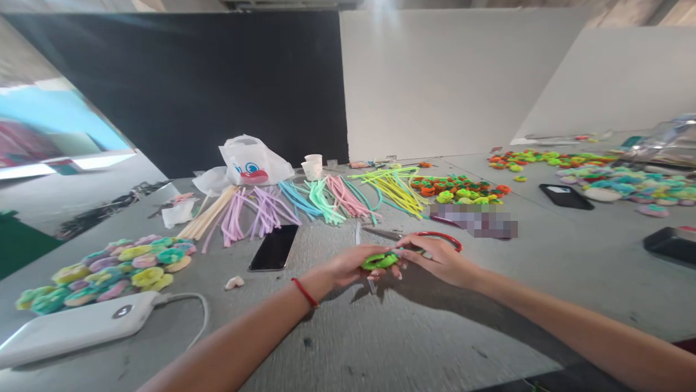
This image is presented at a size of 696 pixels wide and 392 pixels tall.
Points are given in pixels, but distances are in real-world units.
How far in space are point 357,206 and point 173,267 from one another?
1.413 feet

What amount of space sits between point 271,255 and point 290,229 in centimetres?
9.0

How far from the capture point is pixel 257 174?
66.1 cm

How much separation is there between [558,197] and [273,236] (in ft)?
2.685

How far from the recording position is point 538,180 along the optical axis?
613mm

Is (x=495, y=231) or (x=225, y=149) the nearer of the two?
(x=495, y=231)

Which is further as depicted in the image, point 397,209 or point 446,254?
point 397,209

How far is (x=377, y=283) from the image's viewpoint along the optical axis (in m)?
0.302

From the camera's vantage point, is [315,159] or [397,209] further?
[315,159]

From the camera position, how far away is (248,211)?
0.537m

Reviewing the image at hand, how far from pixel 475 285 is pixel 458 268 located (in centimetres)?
3.2

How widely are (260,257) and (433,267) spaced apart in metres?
0.326

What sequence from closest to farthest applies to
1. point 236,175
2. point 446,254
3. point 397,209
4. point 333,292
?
point 446,254, point 333,292, point 397,209, point 236,175

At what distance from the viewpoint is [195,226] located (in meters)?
0.476

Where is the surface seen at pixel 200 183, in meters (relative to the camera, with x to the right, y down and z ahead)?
(-0.591, -0.067, 0.709)

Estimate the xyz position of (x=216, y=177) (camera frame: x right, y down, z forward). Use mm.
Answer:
(-534, -98, 715)

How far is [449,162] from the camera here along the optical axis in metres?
0.802

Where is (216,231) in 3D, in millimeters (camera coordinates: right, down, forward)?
(-339, 120, 457)

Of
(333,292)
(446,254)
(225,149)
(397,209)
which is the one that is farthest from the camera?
(225,149)

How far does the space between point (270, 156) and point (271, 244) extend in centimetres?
45.9

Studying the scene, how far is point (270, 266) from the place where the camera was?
343 mm

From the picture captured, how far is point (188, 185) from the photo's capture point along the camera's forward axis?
28.45 inches

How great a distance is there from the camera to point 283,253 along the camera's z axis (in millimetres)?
366
